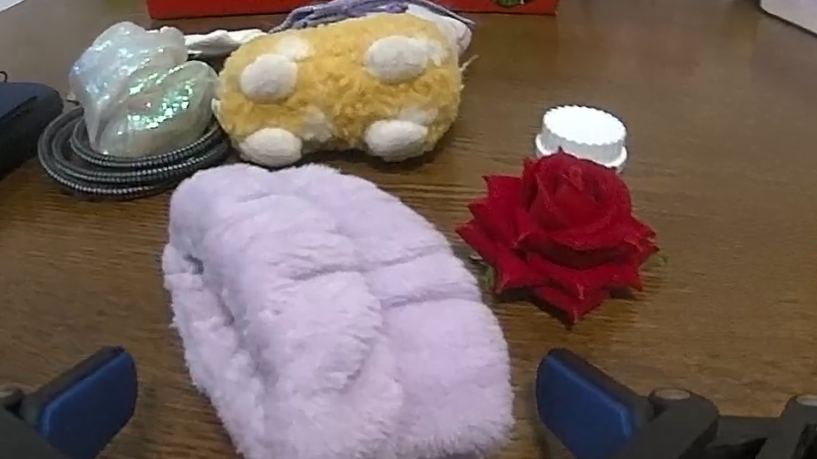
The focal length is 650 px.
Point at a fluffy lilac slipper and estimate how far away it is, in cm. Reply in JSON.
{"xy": [339, 323], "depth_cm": 12.2}
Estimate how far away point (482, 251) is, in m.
0.204
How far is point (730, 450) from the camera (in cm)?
7.6
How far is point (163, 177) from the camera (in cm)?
26.0
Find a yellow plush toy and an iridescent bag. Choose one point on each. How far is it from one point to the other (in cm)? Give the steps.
Yellow plush toy: at (339, 92), depth ≈ 25.2 cm
Iridescent bag: at (143, 97), depth ≈ 25.3 cm
Gap in the image plane ≈ 8.0 cm
Depth gap = 25.3 − 25.2 = 0.1 cm
Distance = √(gap in the image plane² + depth gap²) = √(8.0² + 0.1²) = 8.0 cm
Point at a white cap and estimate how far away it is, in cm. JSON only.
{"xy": [585, 136], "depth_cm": 25.7}
